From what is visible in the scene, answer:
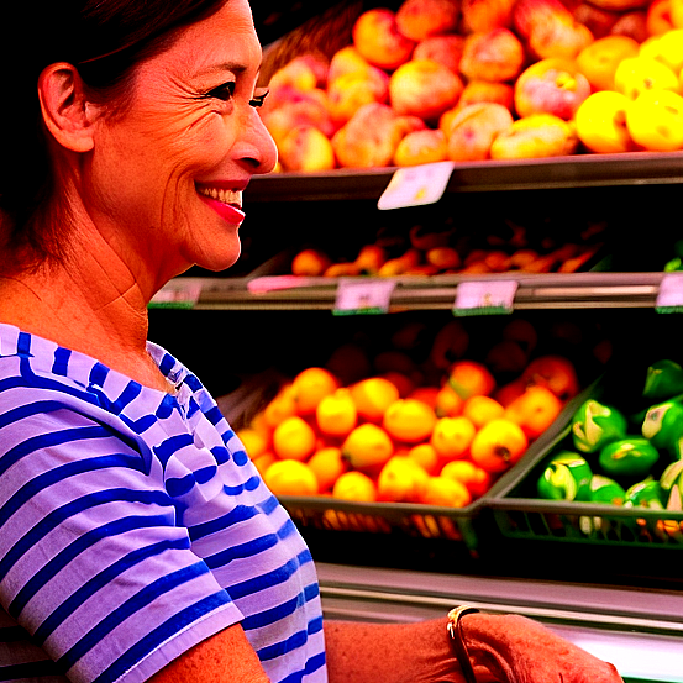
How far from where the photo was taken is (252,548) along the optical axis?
1204 millimetres

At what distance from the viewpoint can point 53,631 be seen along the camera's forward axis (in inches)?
40.0

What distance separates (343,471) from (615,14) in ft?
3.56

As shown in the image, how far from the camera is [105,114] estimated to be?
1174 millimetres

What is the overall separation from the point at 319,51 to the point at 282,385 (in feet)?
2.48

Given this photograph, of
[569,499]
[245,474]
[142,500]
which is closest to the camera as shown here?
[142,500]

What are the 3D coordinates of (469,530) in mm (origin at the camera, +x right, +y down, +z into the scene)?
(221, 324, 2189)

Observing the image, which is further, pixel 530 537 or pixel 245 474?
pixel 530 537

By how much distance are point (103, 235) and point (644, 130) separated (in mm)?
1229

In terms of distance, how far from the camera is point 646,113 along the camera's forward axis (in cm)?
216

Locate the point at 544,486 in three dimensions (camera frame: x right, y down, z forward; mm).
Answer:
(344, 245, 2162)

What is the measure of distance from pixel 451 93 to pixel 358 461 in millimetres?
779

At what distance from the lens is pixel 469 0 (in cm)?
267

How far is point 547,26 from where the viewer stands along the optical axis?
2.54 metres

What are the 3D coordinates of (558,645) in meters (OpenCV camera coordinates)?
(0.23, 0.32, 1.35)

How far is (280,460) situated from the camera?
2576 millimetres

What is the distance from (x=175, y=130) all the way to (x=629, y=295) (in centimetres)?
112

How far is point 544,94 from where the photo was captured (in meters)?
2.41

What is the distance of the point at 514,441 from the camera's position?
2.33 meters

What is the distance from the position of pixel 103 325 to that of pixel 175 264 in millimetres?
96

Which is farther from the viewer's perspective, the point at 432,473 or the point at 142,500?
the point at 432,473

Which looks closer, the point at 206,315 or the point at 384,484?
the point at 384,484

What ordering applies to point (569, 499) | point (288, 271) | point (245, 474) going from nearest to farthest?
point (245, 474) < point (569, 499) < point (288, 271)
